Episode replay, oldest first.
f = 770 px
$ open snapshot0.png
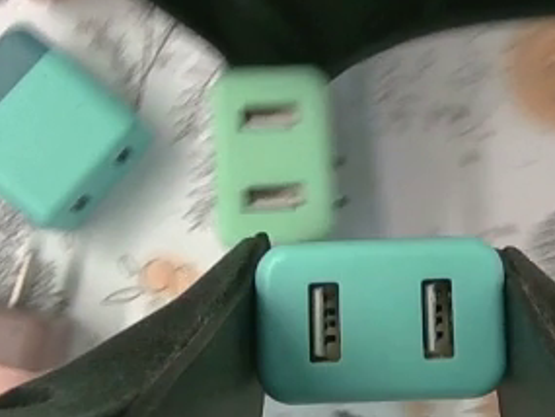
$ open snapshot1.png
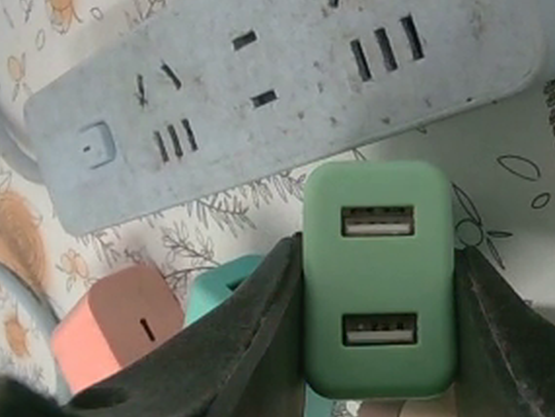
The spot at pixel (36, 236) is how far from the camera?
32.7 cm
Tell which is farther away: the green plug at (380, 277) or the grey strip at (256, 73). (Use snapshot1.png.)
The grey strip
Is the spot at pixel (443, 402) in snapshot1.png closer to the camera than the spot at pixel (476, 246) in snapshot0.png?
No
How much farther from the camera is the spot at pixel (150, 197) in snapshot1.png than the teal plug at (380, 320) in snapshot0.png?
8.2 cm
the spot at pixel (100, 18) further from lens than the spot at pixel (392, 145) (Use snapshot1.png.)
Yes
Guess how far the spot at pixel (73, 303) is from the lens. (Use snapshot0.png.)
24.0 cm
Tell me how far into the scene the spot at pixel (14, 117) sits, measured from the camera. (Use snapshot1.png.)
31.1 cm
